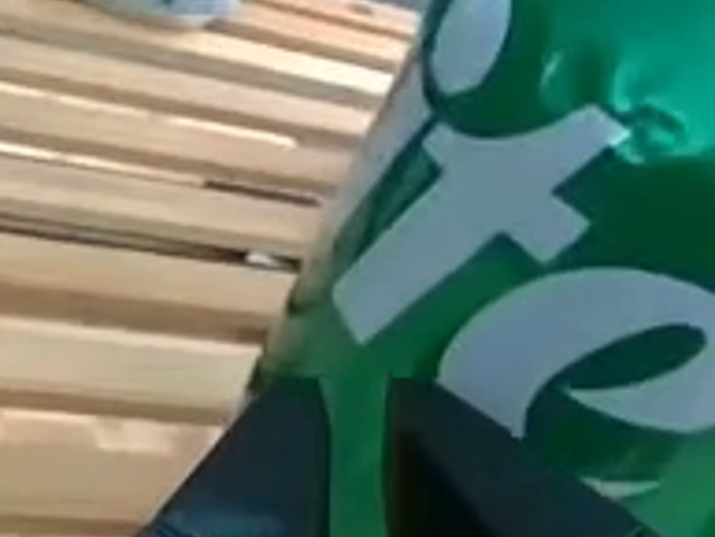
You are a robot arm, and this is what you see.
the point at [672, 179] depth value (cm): 9.7
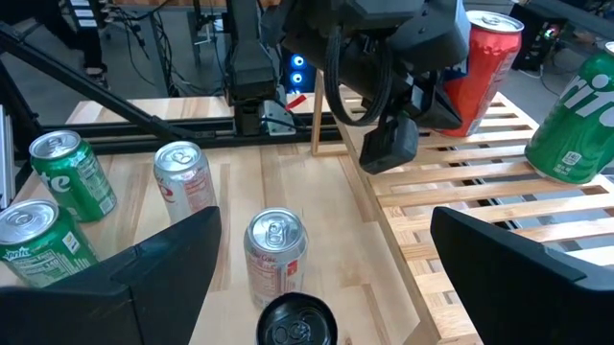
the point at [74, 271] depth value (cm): 32.7
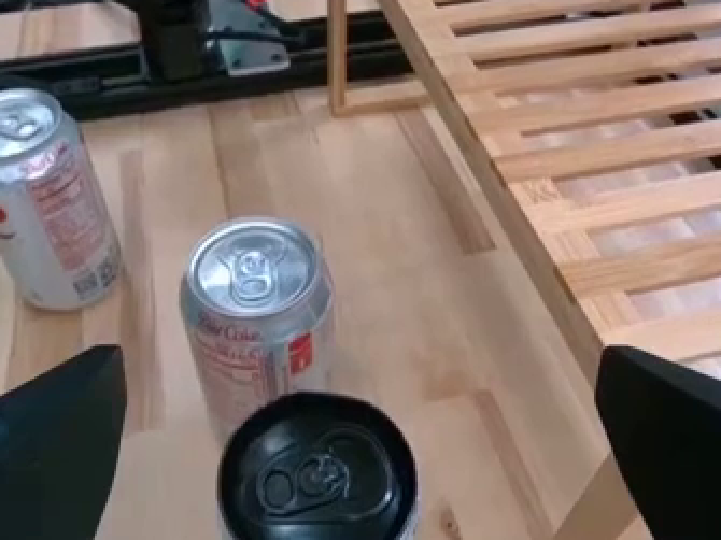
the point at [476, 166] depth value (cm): 27.5
